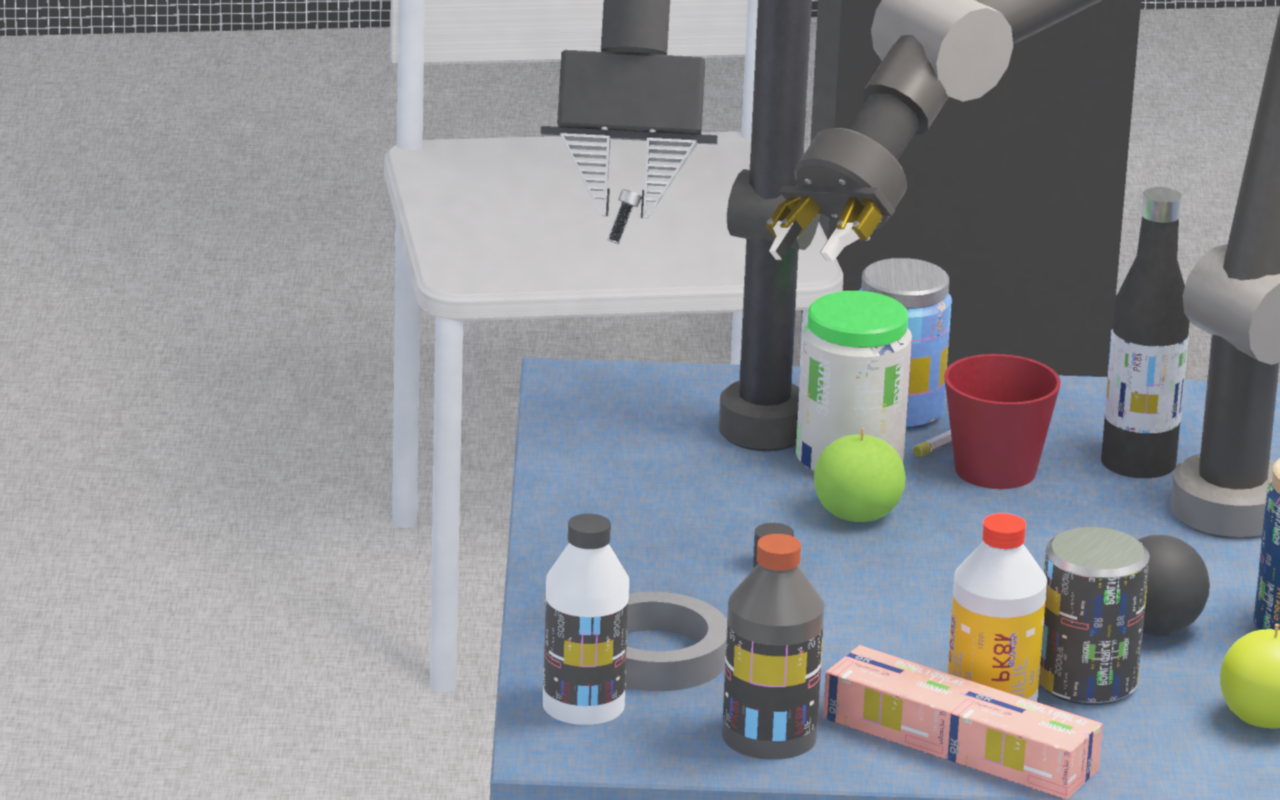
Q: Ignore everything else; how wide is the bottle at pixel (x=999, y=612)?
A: ~6 cm
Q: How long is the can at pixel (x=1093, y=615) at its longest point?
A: ~13 cm
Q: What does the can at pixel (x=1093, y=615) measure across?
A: ~7 cm
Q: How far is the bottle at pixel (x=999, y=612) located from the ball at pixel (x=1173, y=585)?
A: ~18 cm
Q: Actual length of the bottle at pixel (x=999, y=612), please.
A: ~12 cm
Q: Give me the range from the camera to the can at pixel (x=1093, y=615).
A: ~329 cm
